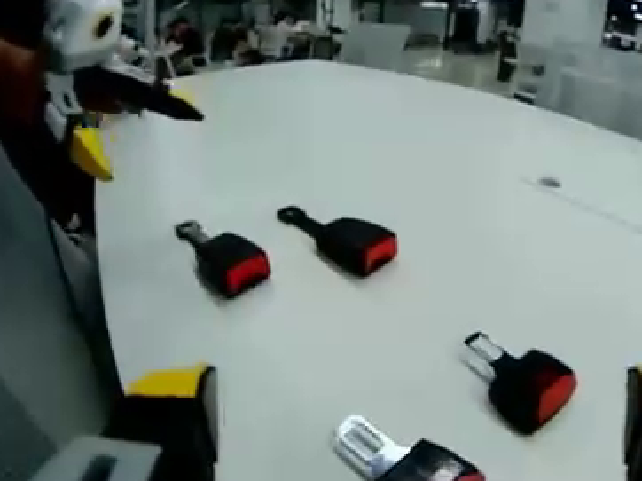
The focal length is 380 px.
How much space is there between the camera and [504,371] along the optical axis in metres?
0.213

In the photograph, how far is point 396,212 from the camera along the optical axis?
1.452 ft

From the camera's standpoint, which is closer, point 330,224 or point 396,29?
point 330,224

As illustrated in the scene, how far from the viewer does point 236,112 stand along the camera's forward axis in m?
0.874

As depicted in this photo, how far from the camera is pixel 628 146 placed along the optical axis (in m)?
0.703

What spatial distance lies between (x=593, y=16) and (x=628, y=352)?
5.324m

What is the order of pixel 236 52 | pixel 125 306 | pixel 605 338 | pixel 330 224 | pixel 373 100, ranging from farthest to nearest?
1. pixel 236 52
2. pixel 373 100
3. pixel 330 224
4. pixel 125 306
5. pixel 605 338

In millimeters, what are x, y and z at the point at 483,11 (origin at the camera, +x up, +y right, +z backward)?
(3644, 2414, -4707)

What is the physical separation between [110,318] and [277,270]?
0.555 feet

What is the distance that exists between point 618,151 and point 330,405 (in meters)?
0.864

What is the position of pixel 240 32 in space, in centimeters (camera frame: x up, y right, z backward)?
(293.5, -132.2, -478.6)

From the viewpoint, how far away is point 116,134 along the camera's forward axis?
0.788m

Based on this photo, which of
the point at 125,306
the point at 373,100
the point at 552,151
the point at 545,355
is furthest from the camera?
the point at 373,100

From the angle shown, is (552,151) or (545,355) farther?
(552,151)

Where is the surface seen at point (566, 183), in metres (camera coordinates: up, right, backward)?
(0.088, 0.395, -0.507)

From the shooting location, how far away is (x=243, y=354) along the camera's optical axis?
27.0 cm

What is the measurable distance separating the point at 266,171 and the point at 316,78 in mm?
875

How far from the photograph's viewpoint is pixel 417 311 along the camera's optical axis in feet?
0.985

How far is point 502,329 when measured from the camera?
0.271 m

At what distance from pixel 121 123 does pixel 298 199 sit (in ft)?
2.277

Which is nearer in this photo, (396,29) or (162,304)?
(162,304)

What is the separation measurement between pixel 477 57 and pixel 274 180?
553.1cm

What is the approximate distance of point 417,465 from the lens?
163mm
